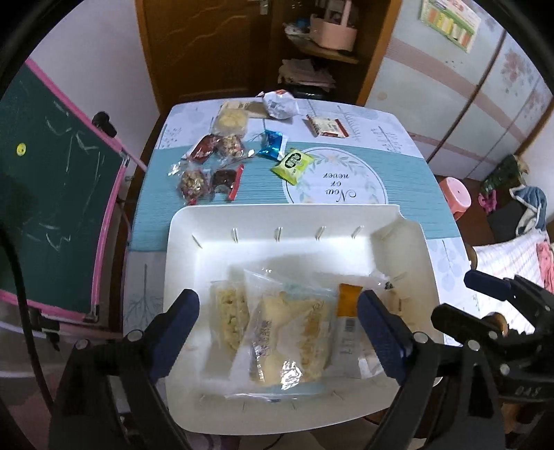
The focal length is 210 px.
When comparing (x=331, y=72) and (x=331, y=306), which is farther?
(x=331, y=72)

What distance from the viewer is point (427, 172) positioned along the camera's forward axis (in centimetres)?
41.5

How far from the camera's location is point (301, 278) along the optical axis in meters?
0.285

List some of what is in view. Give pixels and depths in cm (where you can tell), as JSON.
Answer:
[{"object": "white tray", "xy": [194, 249], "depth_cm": 27.5}, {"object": "crumpled white wrapper", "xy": [278, 103], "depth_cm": 39.1}, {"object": "red-and-white packet", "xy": [325, 126], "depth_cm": 41.3}, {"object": "pale cake", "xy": [230, 119], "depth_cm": 37.8}, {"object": "green chalkboard", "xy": [52, 190]}, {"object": "yellow cake packet", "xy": [291, 339], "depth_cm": 21.1}]

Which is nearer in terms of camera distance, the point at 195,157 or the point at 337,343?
the point at 337,343

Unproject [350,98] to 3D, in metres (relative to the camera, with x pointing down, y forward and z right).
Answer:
(-0.682, 0.856, 0.377)

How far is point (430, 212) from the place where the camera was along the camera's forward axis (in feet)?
1.185

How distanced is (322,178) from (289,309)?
23.9 cm

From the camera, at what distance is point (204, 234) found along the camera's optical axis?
0.274m

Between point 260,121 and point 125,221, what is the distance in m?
0.855

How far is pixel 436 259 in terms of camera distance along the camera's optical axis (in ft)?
1.036

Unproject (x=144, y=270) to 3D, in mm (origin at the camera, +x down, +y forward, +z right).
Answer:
(53, 271, -195)

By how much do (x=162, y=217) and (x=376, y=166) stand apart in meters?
0.419

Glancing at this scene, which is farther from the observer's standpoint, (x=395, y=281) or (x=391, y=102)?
(x=391, y=102)

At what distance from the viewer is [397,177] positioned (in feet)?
1.283

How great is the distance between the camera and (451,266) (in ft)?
1.024

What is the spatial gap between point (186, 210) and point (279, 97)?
1.058 ft

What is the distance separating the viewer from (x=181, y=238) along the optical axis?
9.26 inches
